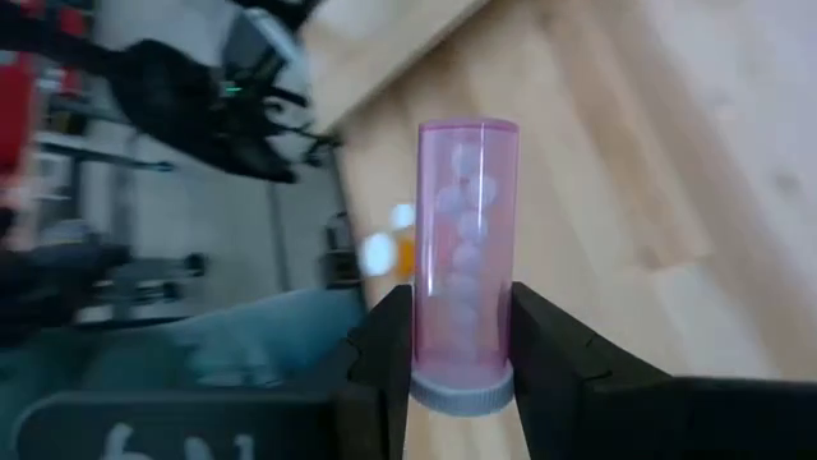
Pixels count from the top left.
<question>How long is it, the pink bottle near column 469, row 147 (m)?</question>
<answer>0.064 m.</answer>
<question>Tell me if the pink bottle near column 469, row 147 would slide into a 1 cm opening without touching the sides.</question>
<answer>no</answer>
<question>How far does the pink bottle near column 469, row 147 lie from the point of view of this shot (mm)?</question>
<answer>It's roughly 92 mm from the lens.</answer>
